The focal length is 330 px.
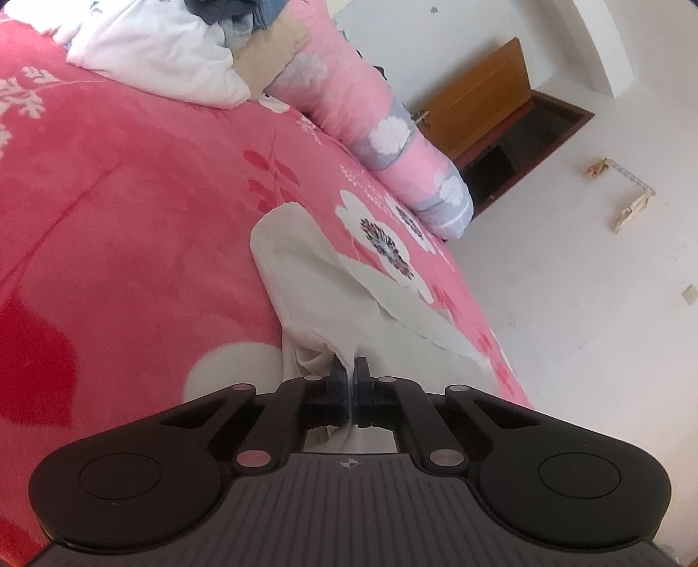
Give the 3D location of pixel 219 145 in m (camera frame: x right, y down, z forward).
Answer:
(-0.155, -0.168, 0.338)

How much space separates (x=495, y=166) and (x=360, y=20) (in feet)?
5.56

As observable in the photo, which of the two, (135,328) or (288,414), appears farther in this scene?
(135,328)

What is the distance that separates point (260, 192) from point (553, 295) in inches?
66.54

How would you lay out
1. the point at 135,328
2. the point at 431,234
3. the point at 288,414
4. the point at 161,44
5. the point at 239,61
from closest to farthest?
the point at 288,414 → the point at 135,328 → the point at 161,44 → the point at 239,61 → the point at 431,234

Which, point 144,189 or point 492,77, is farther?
point 492,77

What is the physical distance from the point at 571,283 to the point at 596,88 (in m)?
1.87

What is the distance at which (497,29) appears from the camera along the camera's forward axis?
1919mm

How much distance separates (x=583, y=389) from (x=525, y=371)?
0.33 m

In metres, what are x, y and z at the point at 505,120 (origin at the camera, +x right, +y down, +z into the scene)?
(1.448, -1.567, 2.518)

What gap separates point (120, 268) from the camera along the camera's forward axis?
140 mm

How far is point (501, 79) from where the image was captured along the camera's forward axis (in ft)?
6.73

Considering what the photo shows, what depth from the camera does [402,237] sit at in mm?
732

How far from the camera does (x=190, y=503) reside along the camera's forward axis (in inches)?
1.77

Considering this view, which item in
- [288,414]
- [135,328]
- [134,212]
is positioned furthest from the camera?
[134,212]

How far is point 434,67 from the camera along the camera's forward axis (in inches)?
85.90

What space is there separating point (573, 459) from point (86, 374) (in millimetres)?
162

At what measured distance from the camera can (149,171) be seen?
20.7cm

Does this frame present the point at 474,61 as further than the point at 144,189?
Yes

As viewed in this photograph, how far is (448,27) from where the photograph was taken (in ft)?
6.35

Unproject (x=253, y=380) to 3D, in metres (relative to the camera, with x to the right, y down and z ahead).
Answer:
(-0.053, 0.050, 0.169)

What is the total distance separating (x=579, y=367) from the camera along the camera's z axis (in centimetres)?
125.7

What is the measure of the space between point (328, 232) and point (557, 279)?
1.62m
